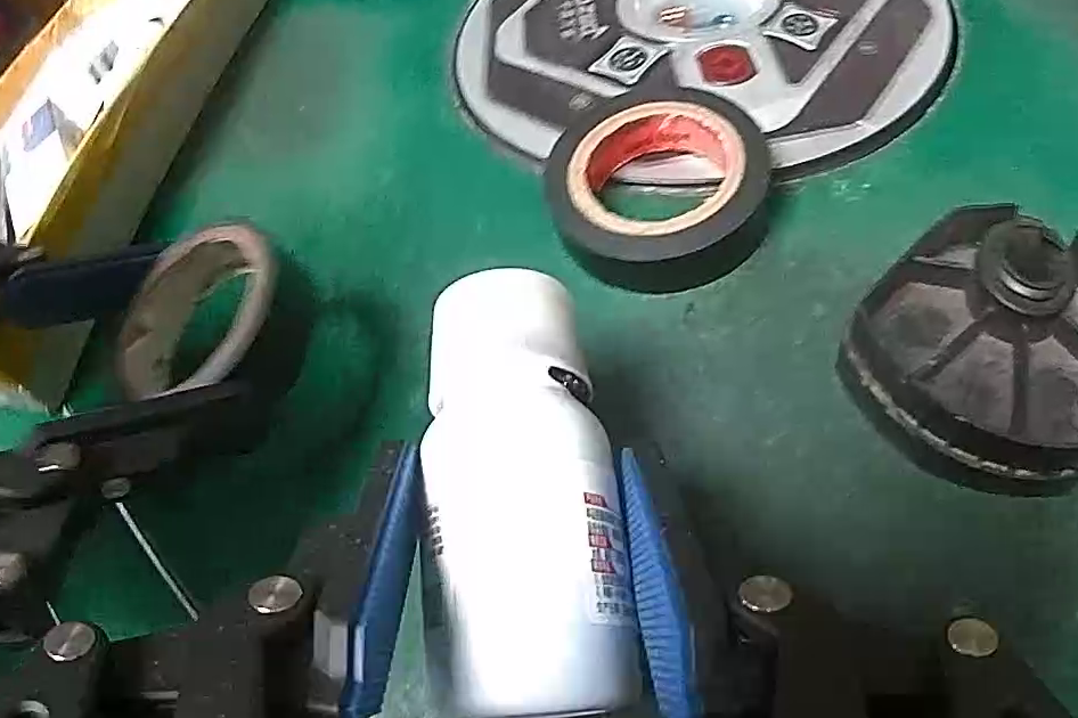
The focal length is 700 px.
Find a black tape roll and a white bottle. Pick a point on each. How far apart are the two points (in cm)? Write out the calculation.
Black tape roll: pixel (684, 252), depth ≈ 16.4 cm
White bottle: pixel (532, 617), depth ≈ 9.0 cm
Difference in the image plane ≈ 6.5 cm
Depth difference = 16.4 - 9.0 = 7.4 cm
Distance = √(difference in the image plane² + depth difference²) = √(6.5² + 7.4²) = 9.8 cm
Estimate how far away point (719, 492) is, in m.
0.143
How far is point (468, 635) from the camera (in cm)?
9.1
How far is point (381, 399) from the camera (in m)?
0.182
